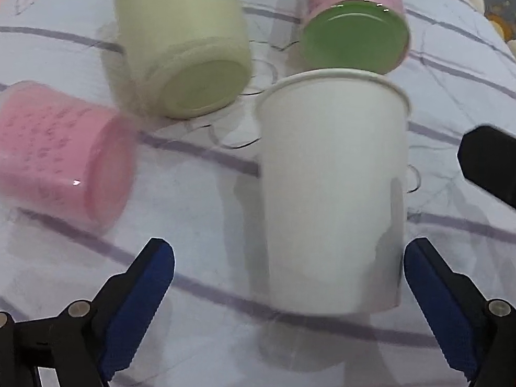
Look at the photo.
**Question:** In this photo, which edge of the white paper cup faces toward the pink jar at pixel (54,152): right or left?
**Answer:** Left

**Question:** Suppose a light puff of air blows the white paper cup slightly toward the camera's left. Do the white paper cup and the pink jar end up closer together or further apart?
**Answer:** Closer together

